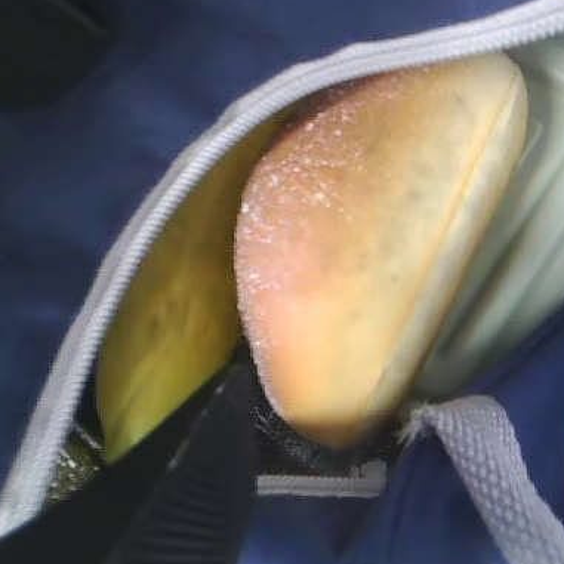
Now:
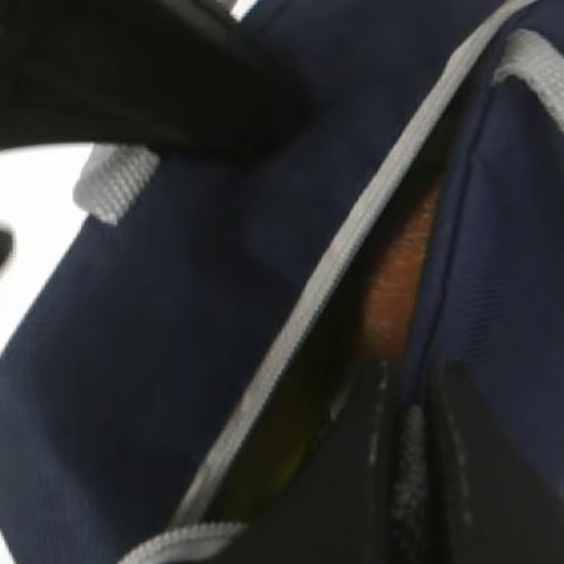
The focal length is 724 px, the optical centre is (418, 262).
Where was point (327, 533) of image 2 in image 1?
on the gripper
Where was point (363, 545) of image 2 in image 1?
on the gripper
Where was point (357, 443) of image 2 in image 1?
on the gripper
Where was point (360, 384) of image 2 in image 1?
on the gripper
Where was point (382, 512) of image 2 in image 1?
on the gripper
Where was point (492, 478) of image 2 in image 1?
on the gripper
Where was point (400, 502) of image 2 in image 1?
on the gripper
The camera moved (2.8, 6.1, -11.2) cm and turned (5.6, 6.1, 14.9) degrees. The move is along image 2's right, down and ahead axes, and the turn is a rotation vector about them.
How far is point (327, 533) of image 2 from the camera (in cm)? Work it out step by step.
In image 1: it moves with the camera, so can't triangulate
Depth by eye ≈ 7.3 cm
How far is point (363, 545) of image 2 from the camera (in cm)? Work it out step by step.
In image 1: it moves with the camera, so can't triangulate
Depth by eye ≈ 7.0 cm
